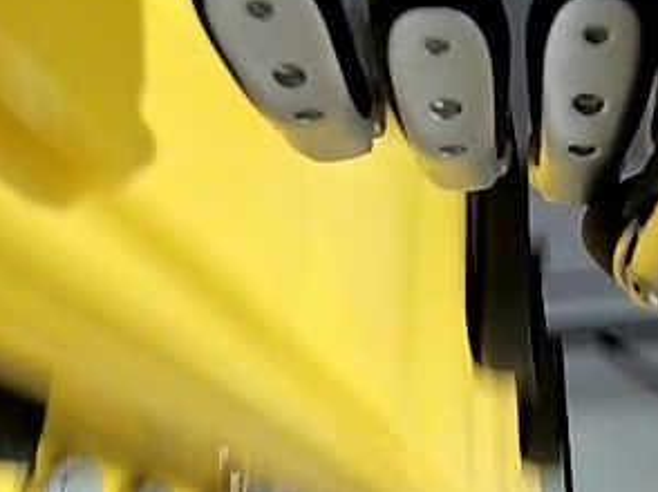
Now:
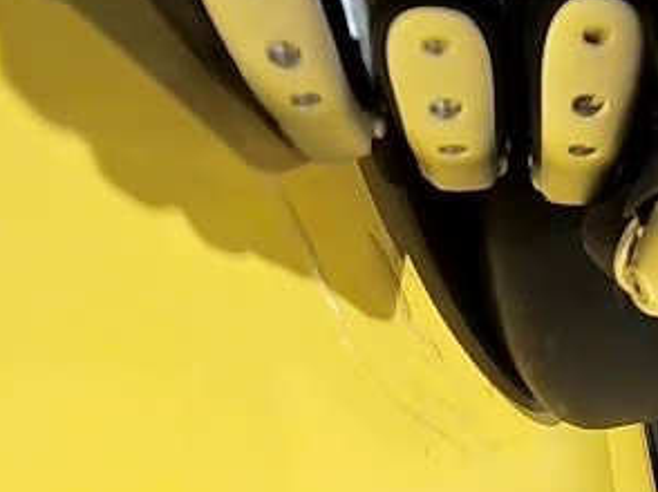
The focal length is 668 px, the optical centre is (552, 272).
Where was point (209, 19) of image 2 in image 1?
on the gripper
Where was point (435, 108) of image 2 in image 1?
on the gripper
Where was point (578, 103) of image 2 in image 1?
on the gripper
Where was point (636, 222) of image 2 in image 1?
on the gripper
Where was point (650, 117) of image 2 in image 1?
on the gripper
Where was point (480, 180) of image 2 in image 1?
on the gripper
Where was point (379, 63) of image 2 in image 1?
on the gripper
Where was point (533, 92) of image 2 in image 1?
on the gripper
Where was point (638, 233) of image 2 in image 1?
on the gripper
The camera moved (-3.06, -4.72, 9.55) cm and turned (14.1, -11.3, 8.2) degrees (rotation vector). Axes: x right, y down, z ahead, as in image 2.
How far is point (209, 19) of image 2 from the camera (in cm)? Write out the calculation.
Same point in image 1: it moves with the camera, so can't triangulate
Depth by eye ≈ 8.3 cm
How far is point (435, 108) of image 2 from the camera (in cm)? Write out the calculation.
Same point in image 1: it moves with the camera, so can't triangulate
Depth by eye ≈ 9.1 cm
